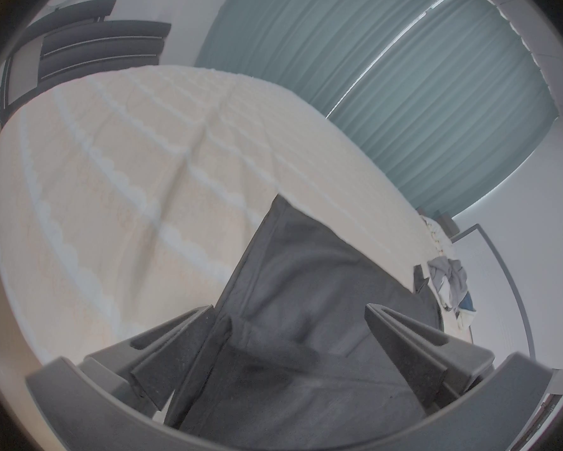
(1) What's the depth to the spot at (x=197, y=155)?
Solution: 18.5 cm
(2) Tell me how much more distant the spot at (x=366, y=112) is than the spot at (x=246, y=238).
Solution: 98.3 cm
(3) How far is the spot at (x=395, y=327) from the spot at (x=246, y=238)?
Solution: 14.2 cm
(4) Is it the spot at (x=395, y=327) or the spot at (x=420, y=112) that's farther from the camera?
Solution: the spot at (x=420, y=112)
